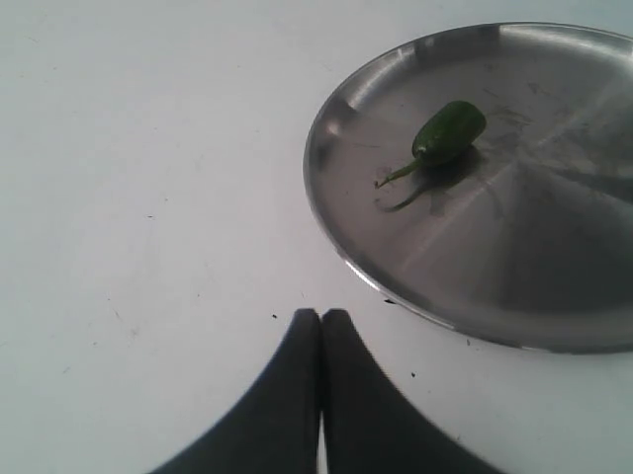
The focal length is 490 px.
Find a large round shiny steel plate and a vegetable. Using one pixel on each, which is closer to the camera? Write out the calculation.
Large round shiny steel plate: at (508, 247), depth ~ 25.4 cm
Vegetable: at (445, 137), depth ~ 28.6 cm
Depths: 25.4 < 28.6
Answer: large round shiny steel plate
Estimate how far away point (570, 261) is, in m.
0.244
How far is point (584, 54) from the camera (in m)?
0.342
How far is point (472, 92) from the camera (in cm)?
33.9
